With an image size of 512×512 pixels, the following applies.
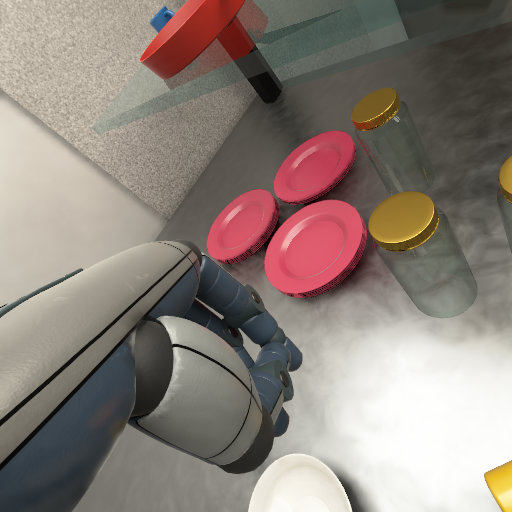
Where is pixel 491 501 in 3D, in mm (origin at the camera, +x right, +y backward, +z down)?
(288, -419, 300)

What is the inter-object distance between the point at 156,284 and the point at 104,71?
4.688 ft

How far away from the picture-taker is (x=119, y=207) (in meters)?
1.391

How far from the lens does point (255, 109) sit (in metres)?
1.565

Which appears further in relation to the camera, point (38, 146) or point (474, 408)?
point (38, 146)

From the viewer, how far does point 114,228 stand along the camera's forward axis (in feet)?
4.571

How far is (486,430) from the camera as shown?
45.8 cm

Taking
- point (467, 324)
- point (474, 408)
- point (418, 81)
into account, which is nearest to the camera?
point (474, 408)

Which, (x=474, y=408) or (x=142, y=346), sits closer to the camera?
(x=142, y=346)

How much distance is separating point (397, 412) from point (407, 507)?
0.121 metres

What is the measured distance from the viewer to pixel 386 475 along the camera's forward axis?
1.640 feet

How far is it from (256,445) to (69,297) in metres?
0.068

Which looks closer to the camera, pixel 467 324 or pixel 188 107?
pixel 467 324

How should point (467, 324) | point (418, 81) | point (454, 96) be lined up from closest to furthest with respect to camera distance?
point (467, 324) < point (454, 96) < point (418, 81)

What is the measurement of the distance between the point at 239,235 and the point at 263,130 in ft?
1.916

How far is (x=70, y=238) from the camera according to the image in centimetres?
130.1

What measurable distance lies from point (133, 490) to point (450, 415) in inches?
27.53

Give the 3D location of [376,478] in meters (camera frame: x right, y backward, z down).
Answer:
(0.178, -0.505, 0.328)

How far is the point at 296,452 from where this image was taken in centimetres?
59.9

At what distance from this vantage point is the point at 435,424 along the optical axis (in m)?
0.497

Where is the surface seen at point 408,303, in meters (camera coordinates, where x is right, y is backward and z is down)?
(0.276, -0.620, 0.086)

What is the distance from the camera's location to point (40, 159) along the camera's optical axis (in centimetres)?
119.9
